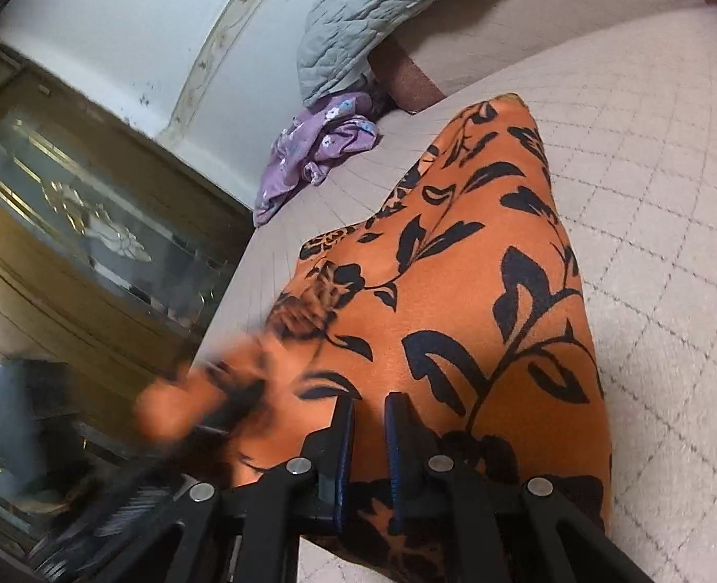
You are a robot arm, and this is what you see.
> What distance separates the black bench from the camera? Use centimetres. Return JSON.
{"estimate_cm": null}
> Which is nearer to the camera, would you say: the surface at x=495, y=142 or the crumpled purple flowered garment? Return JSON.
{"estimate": "surface at x=495, y=142"}
